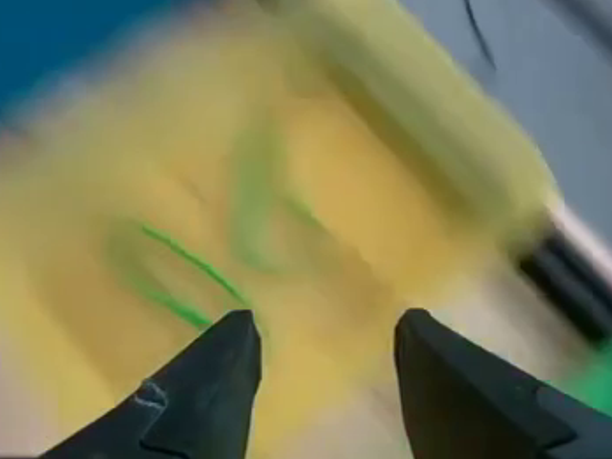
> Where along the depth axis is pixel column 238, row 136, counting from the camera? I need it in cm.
approximately 27 centimetres
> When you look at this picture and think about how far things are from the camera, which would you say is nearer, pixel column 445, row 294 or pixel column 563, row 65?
pixel column 445, row 294
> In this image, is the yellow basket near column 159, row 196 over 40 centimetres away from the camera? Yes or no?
no
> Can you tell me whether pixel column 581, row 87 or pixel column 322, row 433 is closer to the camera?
pixel column 322, row 433
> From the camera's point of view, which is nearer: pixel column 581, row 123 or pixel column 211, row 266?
pixel column 211, row 266
